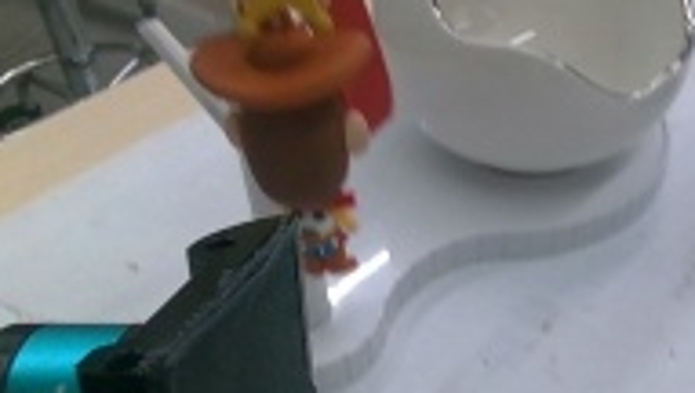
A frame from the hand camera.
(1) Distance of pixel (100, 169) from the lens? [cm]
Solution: 37.7 centimetres.
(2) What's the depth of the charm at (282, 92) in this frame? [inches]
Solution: 7.2 inches.
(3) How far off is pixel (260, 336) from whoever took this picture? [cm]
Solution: 9.1 centimetres.
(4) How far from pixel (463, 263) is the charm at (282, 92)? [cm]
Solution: 15.3 centimetres.
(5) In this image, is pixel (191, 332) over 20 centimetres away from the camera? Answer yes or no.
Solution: No.
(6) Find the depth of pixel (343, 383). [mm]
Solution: 275 millimetres.
